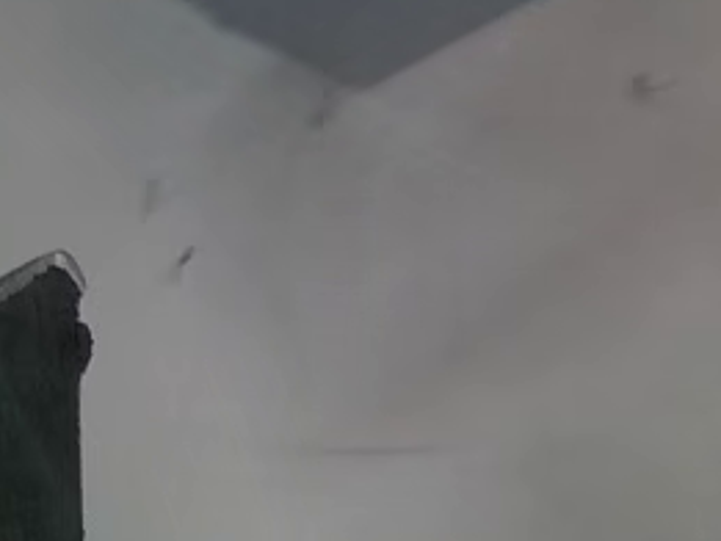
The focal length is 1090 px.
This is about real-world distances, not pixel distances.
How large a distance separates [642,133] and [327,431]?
0.193 ft

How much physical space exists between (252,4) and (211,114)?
52 millimetres

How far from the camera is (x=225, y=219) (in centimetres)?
16.0

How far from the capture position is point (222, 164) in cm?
16.1

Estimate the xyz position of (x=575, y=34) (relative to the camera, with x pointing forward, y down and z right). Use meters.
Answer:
(0.142, -0.031, 0.029)

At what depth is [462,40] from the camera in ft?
0.480

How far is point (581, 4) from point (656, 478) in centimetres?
6.1

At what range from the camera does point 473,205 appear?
143 mm

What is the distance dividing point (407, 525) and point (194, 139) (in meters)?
0.063

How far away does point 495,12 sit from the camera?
0.144 m

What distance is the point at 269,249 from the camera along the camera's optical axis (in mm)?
158

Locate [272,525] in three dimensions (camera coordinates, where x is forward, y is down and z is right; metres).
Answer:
(0.152, 0.034, -0.012)

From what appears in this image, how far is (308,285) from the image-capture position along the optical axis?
157 mm

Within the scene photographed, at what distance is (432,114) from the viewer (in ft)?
0.477

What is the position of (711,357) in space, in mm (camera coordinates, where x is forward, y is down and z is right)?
(132, 10, 42)

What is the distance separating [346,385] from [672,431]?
0.146 ft

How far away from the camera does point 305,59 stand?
0.133 metres
